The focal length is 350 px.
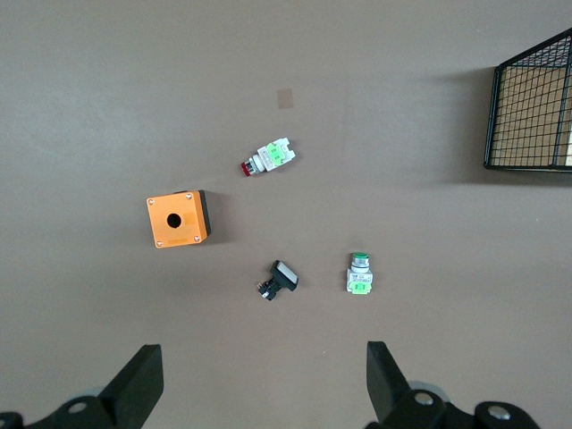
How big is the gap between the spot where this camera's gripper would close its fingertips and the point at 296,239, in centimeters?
41.8

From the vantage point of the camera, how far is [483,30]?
1.719 feet

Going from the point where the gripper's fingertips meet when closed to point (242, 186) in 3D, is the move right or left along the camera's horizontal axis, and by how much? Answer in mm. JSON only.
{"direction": "left", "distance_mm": 65}

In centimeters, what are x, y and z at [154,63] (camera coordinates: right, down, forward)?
(-21.1, -24.2, 54.0)

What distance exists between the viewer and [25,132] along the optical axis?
560 mm

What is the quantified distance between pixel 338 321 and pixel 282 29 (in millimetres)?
485

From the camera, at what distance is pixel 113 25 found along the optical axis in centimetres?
53.2

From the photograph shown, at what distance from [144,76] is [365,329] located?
1.824 ft

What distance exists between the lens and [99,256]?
0.59 m

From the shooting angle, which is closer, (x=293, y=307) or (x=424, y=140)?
(x=424, y=140)

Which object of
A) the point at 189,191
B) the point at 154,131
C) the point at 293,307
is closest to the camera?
the point at 189,191

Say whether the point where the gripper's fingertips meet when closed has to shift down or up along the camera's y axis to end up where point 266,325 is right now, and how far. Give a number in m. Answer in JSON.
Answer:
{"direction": "down", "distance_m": 0.126}

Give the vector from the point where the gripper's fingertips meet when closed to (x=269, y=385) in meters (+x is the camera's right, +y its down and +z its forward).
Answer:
(-0.025, 0.241, 0.460)

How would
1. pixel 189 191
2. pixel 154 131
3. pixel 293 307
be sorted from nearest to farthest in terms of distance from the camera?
pixel 189 191 < pixel 154 131 < pixel 293 307

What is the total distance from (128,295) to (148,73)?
37.2 centimetres

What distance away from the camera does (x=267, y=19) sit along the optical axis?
0.53m

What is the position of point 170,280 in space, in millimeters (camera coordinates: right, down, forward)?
(-204, 106, 596)

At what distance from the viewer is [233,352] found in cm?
61.5

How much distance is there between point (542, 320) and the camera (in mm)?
595

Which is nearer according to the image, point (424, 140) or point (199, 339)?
point (424, 140)

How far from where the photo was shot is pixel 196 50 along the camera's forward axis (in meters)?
0.54

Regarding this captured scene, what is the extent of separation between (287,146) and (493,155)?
330 millimetres

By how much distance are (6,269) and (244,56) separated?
545 mm

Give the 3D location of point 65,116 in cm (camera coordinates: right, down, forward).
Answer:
(-36.0, -16.5, 55.5)

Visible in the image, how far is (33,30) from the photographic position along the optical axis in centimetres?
53.5

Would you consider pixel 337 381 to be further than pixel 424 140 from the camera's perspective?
Yes

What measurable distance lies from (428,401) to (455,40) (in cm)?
57.8
